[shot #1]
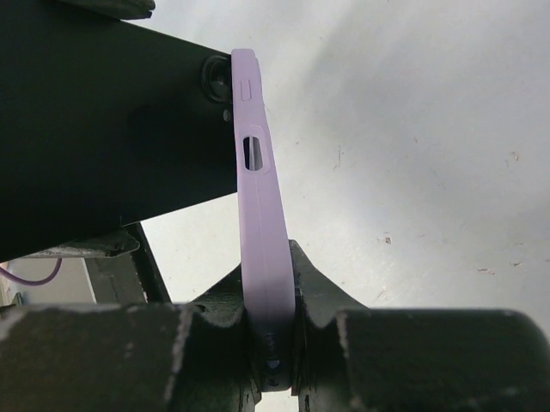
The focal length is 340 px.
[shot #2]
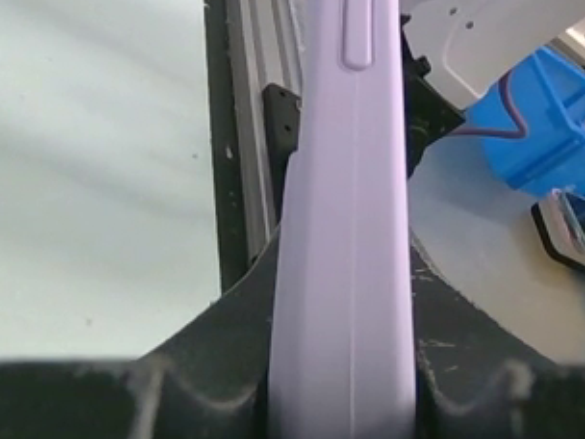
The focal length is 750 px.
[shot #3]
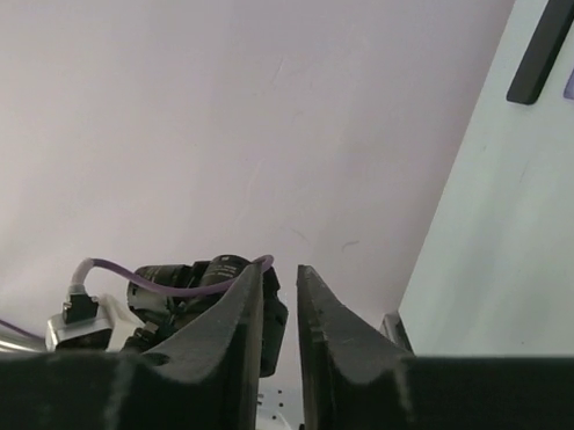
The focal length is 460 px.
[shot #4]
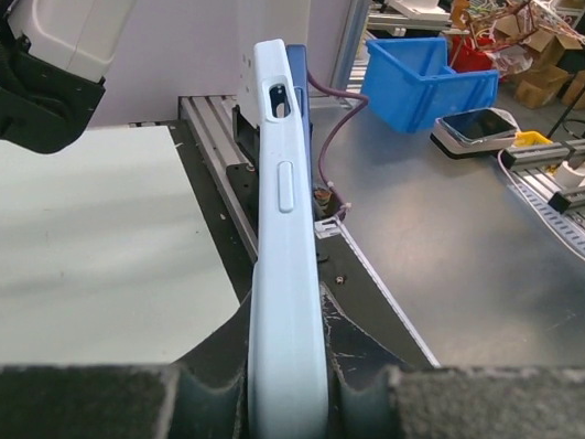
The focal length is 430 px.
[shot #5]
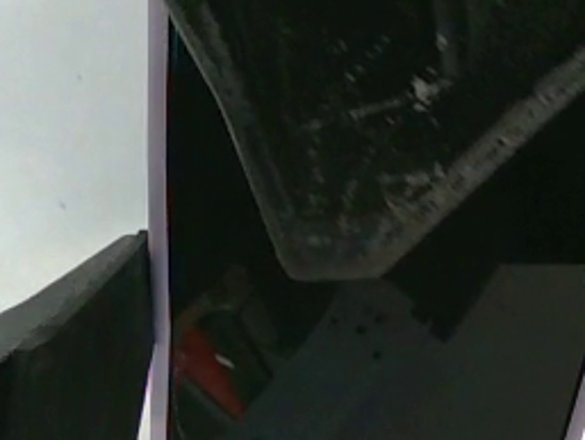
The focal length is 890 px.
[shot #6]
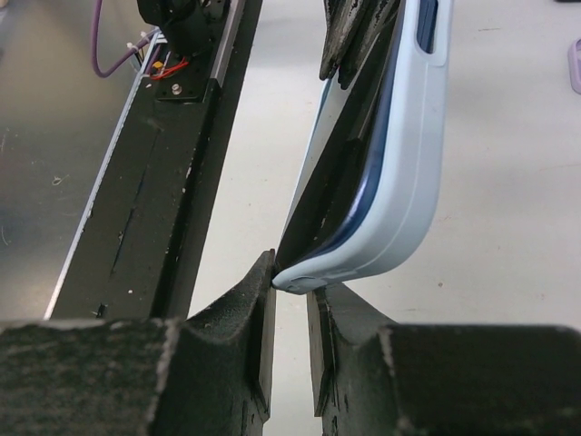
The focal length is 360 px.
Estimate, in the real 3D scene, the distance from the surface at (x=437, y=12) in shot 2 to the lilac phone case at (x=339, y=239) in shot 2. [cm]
about 44.5 cm
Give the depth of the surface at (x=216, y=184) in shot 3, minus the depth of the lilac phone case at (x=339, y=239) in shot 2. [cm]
77.3 cm
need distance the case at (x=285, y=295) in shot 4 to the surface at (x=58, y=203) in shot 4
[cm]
about 52.6 cm
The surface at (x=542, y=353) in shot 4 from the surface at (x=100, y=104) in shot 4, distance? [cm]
about 71.9 cm
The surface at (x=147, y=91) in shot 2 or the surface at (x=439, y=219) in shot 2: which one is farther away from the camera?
the surface at (x=439, y=219) in shot 2
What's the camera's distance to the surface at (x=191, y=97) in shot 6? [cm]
about 47.3 cm
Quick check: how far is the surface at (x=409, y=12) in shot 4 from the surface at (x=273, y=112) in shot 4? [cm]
about 137.6 cm
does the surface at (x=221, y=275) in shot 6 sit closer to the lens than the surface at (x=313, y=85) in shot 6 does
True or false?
true
